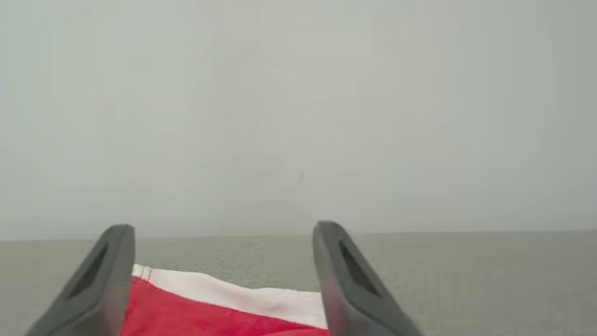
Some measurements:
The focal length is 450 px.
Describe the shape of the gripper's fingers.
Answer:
They are long and narrow with rounded tips.
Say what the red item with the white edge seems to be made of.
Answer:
It seems to be made of fabric.
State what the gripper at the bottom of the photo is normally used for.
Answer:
Grasping and holding objects
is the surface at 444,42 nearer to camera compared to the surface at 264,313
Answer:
No
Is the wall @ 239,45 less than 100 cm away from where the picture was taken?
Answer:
Yes
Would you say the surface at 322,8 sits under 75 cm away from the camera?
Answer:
Yes
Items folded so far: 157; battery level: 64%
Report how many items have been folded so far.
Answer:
157 items
